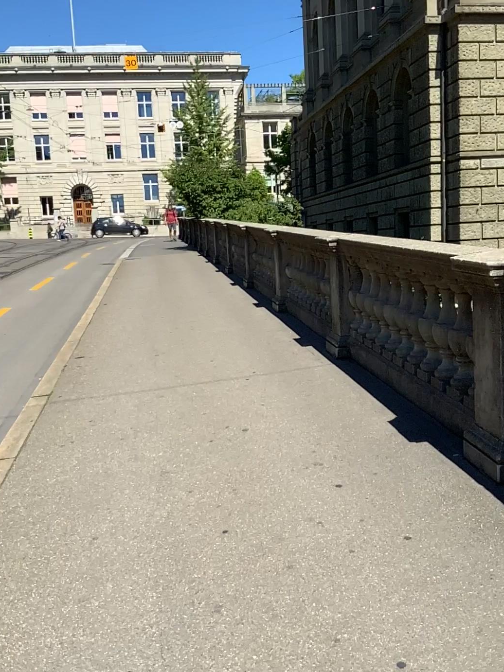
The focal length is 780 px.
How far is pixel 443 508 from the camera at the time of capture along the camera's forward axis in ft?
11.1

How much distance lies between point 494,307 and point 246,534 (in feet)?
5.17

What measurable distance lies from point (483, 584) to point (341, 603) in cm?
51

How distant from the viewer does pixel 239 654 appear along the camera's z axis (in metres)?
2.44

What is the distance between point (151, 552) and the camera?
127 inches

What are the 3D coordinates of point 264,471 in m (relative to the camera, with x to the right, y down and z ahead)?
(0.07, 0.69, 3.95)

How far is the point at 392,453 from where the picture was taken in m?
4.14

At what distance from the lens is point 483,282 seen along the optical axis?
12.1 feet

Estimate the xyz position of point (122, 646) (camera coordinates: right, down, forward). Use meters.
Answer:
(-0.42, 1.01, 2.55)

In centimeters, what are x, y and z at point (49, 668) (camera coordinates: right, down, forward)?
(-63, 104, 246)

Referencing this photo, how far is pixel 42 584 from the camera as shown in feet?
9.94

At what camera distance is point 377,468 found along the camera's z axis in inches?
154

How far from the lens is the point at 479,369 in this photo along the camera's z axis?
3.81 m

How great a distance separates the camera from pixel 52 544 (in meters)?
3.36
